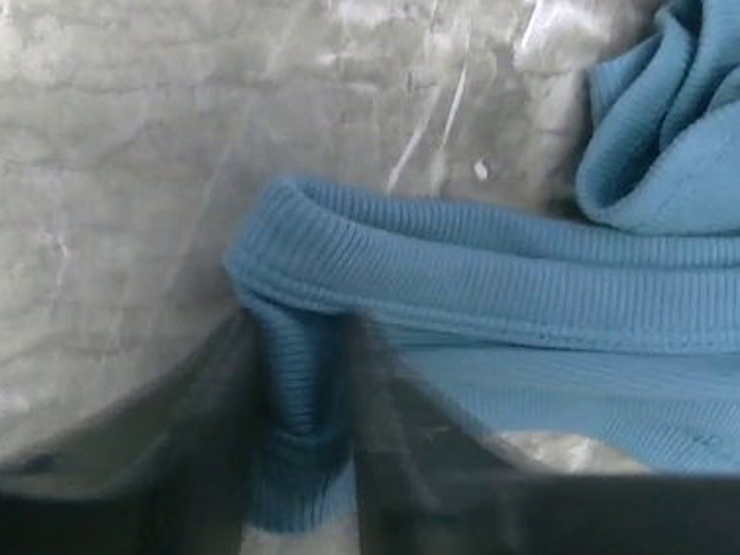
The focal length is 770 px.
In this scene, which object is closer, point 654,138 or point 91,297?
point 91,297

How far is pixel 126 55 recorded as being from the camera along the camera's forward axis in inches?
5.17

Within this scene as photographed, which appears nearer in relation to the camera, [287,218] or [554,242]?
[287,218]

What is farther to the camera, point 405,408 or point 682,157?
point 682,157

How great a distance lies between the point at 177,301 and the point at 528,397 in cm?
8.0

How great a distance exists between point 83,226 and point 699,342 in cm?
12.5

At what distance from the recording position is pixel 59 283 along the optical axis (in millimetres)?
136

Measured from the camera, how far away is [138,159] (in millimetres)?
136

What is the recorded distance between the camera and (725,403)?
18.0 cm

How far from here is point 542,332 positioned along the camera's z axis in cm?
15.4

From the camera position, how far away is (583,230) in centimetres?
16.3

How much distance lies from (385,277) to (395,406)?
0.167 feet

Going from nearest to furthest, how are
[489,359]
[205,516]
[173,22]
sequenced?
[205,516] → [173,22] → [489,359]

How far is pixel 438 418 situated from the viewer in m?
0.09

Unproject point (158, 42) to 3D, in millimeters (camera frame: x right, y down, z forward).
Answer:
(-38, -42, 133)

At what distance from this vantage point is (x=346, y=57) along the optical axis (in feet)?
0.49

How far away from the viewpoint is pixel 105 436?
0.08m

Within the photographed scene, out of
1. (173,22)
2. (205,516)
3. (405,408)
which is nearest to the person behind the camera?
(205,516)

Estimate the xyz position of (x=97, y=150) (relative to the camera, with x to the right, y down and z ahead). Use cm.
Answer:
(-4.8, -2.3, 13.3)

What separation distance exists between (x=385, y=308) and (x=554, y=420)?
2.45 inches

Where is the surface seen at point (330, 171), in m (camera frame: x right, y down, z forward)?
(-0.008, -0.021, 0.153)

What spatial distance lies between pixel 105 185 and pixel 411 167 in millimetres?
62

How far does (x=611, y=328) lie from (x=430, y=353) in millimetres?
37
